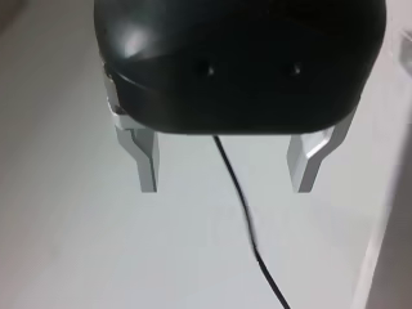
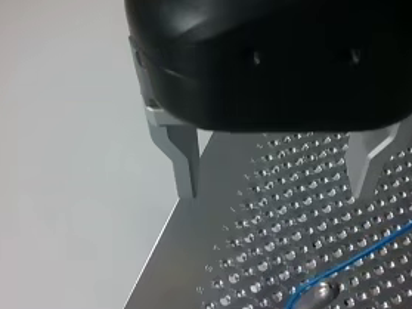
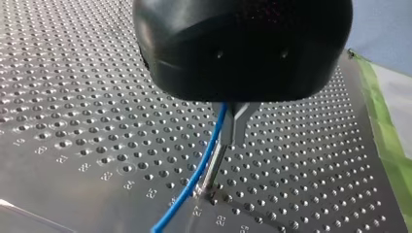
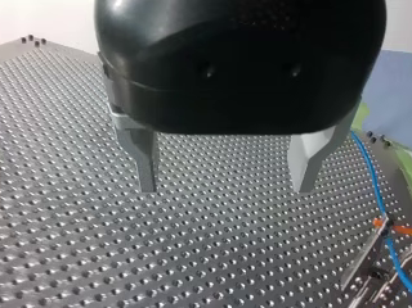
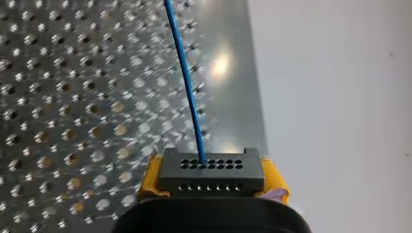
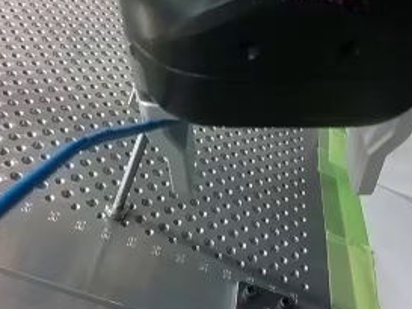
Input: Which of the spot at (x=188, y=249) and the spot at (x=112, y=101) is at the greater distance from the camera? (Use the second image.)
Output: spot at (x=112, y=101)
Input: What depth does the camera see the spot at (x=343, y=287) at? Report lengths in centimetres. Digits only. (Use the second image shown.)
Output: 38.4
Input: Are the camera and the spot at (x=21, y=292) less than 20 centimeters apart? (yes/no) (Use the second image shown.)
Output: No.
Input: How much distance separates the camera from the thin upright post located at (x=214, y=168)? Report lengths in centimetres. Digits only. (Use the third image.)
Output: 24.0
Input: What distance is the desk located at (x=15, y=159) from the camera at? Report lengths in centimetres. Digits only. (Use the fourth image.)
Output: 46.9
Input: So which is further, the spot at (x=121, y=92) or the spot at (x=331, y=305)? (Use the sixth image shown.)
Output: spot at (x=121, y=92)
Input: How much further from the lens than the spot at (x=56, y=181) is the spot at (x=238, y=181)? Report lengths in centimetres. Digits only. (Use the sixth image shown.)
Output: 7.7
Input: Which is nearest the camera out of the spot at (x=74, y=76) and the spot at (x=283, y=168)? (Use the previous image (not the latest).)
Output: spot at (x=74, y=76)
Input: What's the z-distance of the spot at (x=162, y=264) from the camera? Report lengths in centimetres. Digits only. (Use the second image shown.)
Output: 37.9
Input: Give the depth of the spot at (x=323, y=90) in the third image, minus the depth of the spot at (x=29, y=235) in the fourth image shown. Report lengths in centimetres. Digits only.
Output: 13.7
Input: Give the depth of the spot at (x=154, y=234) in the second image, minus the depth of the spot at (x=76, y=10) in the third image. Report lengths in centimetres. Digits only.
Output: -11.7
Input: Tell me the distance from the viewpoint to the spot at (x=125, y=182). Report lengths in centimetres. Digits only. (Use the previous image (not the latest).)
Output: 24.4
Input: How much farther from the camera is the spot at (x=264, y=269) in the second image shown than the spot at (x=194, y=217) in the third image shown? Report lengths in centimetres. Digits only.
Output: 15.3
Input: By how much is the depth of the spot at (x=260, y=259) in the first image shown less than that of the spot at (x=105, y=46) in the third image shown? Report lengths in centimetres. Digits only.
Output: 7.4
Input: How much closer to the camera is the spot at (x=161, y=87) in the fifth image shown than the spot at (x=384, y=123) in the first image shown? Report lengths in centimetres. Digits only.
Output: 14.3
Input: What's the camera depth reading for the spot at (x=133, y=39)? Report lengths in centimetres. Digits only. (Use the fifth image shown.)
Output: 25.5
